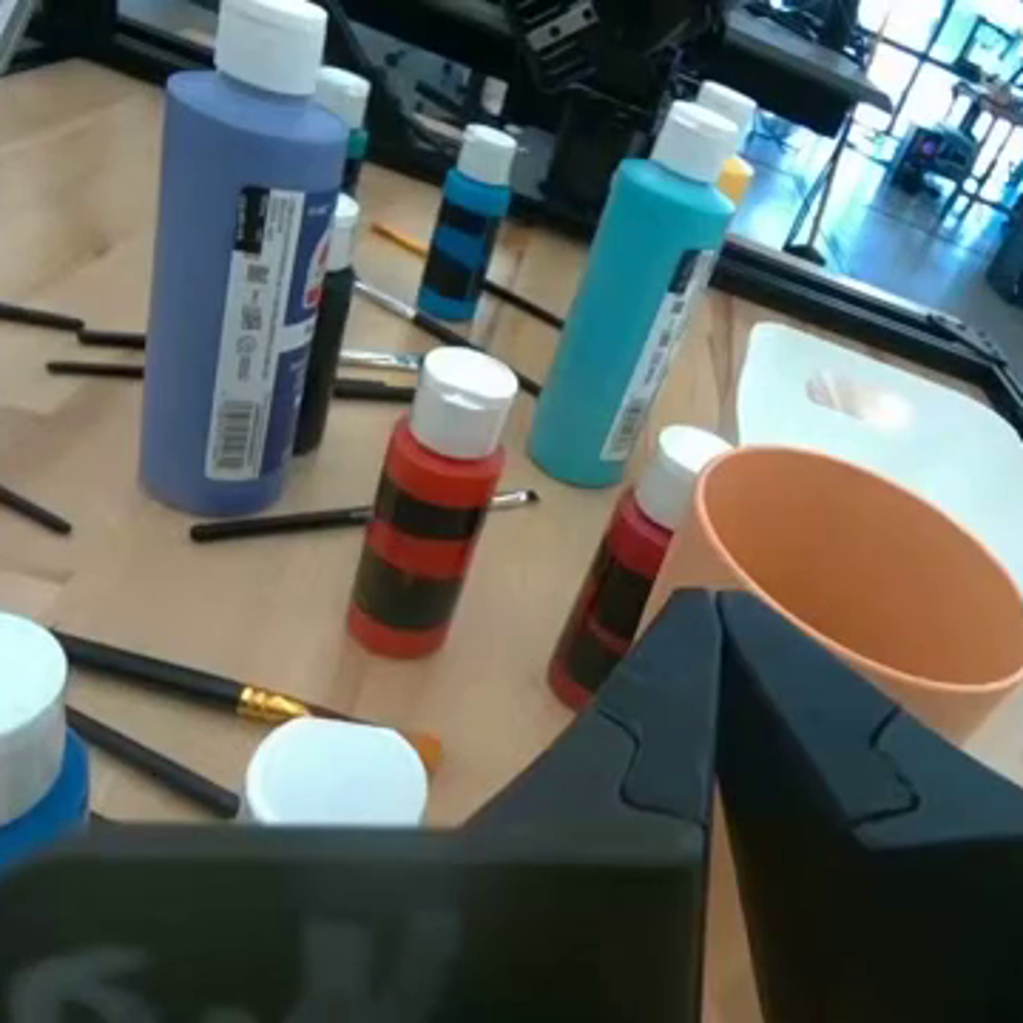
Prompt: Which image half, right or left, should the arm drop a lid in so it shares a side with the orange-brown cup?
Response: Right

Prompt: Which way should the orange-brown cup slide to get closer to the centre of the photo, right or left?
Response: Left

Prompt: To centre the purple-blue paint bottle at (257, 143) in a zoomed-in view, which direction should the view window pan, left or right?
Response: Left

